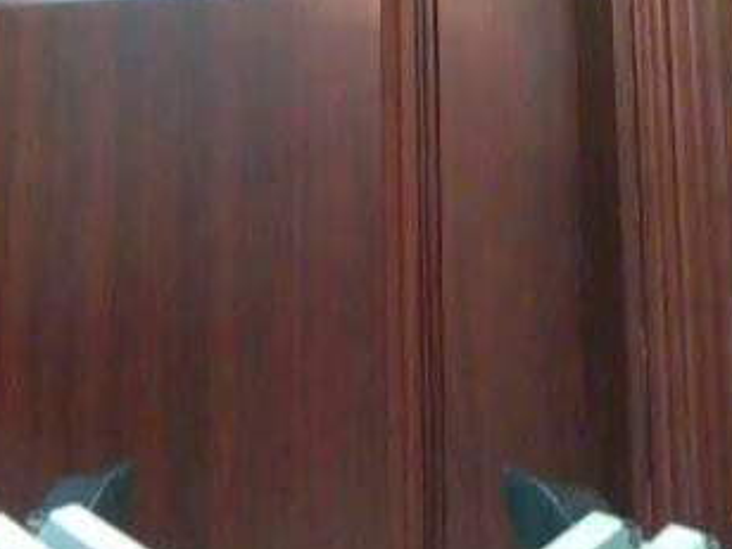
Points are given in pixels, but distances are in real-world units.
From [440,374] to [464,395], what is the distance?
0.074 feet

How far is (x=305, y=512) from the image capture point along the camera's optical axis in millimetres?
642

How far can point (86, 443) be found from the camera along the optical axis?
0.651 metres

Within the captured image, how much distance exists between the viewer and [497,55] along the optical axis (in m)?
0.657

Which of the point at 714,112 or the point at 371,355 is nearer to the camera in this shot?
the point at 714,112

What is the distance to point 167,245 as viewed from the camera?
65.8 cm

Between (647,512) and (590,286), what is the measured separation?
14.0 centimetres

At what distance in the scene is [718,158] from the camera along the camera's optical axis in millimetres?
532

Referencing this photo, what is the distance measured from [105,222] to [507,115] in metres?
0.351

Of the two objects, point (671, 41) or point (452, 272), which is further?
point (452, 272)

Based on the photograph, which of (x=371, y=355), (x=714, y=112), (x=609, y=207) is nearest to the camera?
(x=714, y=112)

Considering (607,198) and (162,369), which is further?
(162,369)

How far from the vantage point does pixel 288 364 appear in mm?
649

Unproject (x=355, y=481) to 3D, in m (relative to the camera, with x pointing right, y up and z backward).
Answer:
(-0.010, -0.126, -0.642)

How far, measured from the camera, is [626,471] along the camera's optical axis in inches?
22.05

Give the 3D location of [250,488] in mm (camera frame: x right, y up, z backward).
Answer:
(-97, -133, -645)

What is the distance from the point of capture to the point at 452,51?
65.9 cm

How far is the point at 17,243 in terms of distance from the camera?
26.04 inches

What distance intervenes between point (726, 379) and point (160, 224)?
17.23 inches

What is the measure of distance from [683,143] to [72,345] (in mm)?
494

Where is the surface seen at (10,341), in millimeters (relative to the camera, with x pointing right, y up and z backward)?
(-314, -44, -656)

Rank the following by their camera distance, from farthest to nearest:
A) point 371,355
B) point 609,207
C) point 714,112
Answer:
point 371,355
point 609,207
point 714,112

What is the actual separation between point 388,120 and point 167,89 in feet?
0.641
